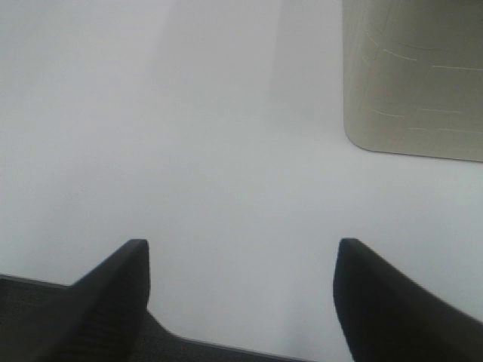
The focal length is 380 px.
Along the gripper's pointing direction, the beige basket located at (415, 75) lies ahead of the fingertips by 20 centimetres.
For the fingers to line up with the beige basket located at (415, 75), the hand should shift 14 centimetres to the right.
